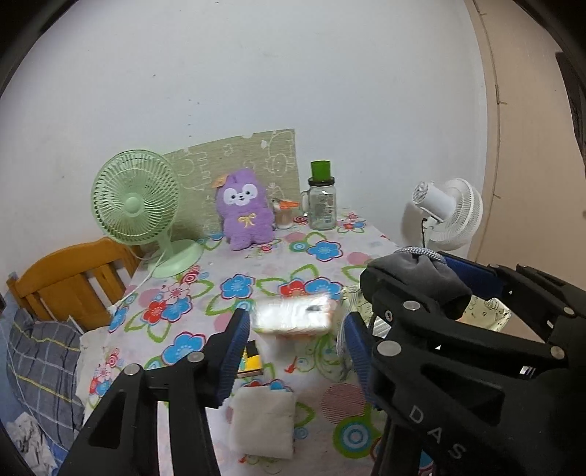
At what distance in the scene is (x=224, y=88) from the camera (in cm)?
47.7

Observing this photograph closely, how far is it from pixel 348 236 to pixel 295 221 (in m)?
0.191

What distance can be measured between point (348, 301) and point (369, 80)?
73.1 cm

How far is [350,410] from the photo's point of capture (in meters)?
0.223

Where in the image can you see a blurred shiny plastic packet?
(295,315)

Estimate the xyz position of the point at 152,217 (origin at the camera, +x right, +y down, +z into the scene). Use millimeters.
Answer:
(-300, -81, 403)

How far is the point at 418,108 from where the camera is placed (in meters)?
0.638

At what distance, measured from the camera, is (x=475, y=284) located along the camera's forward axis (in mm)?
101

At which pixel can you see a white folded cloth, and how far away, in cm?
[263, 421], 20.3 cm

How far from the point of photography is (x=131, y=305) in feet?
1.364

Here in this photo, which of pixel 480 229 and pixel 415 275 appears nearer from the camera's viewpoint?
pixel 415 275

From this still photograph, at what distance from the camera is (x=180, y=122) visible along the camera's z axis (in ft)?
1.610

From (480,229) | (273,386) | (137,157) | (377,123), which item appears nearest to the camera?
(273,386)

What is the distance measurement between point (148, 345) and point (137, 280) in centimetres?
25.8

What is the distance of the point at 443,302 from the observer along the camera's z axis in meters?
0.092

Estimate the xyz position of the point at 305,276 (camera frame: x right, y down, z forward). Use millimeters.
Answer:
(20, 41, 459)

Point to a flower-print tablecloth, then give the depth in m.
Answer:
(293, 257), 0.524 m

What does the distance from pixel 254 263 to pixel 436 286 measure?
1.484 feet

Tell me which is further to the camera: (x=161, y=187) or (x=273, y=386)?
(x=161, y=187)

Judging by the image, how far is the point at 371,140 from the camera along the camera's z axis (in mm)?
670
